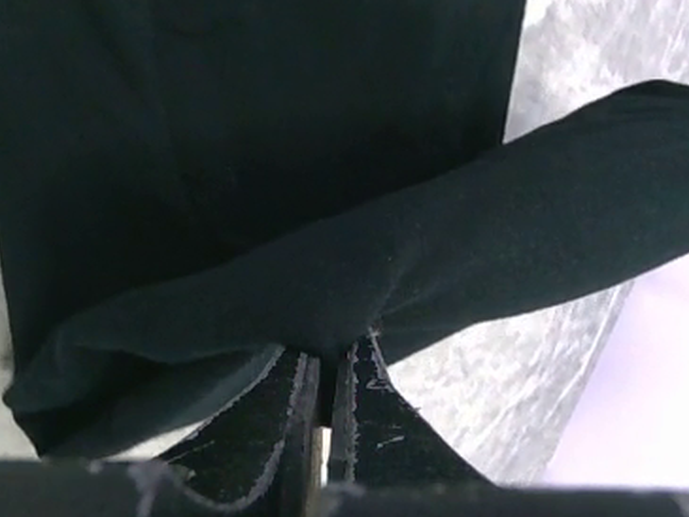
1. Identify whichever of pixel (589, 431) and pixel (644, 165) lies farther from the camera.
pixel (589, 431)
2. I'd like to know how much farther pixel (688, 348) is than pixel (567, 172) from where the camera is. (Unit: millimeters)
463mm
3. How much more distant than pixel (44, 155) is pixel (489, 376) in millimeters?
313mm
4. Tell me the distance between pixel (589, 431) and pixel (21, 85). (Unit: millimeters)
653mm
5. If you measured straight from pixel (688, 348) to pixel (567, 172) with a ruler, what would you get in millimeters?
541mm
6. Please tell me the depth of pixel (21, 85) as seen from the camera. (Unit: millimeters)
228mm
